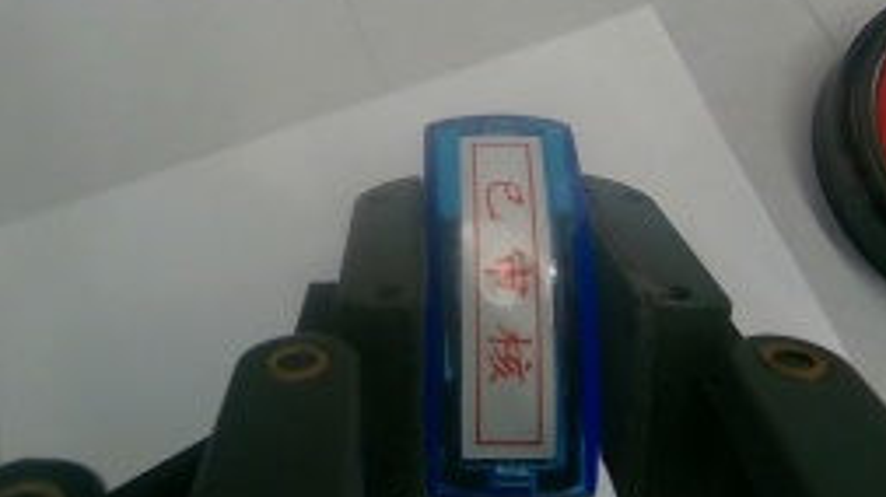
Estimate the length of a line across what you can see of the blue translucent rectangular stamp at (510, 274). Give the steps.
Real size ≈ 4.0 cm
Endpoints: (509, 116), (513, 494)
Size in the image = √((513 - 509)² + (494 - 116)²) = 378 px
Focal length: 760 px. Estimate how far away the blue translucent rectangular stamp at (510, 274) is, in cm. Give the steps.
Depth = focal length · real size / size in the image = 760 · 4.0 / 378 = 8.0 cm
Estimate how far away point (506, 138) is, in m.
0.082
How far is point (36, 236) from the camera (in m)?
0.150
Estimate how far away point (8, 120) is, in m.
0.160
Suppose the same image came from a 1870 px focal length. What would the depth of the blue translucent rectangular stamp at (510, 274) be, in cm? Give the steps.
Depth = focal length · real size / size in the image = 1870 · 4.0 / 378 = 19.8 cm
